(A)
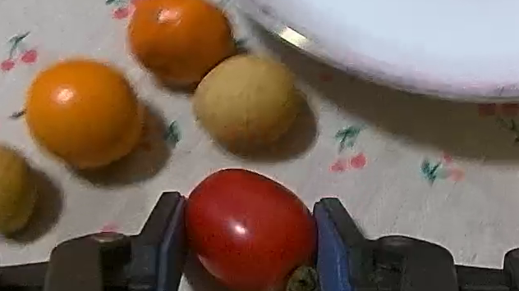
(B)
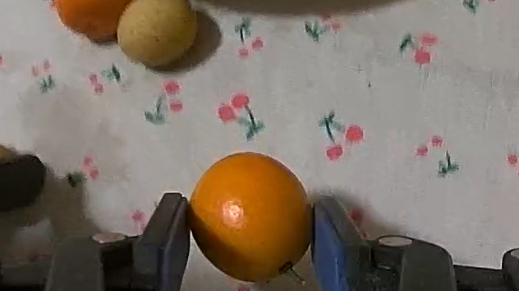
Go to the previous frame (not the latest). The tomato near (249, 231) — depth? approximately 132 mm
